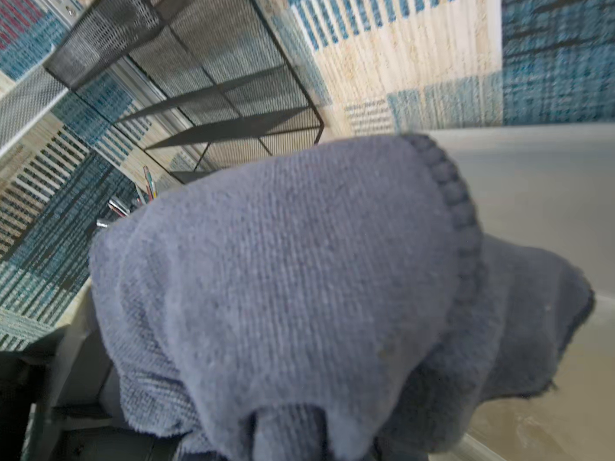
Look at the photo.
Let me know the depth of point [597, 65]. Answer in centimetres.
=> about 33.0 centimeters
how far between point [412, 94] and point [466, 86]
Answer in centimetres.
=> about 6.4 centimeters
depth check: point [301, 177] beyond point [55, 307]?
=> no
